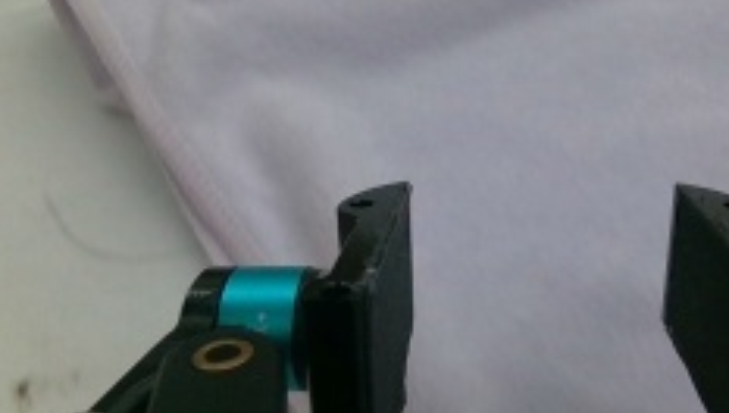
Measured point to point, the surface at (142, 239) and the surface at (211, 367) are eleven centimetres apart.
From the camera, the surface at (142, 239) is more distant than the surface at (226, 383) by eleven centimetres.
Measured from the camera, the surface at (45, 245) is eighteen centimetres away.
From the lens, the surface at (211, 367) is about seven centimetres away.
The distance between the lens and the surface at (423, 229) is seventeen centimetres.
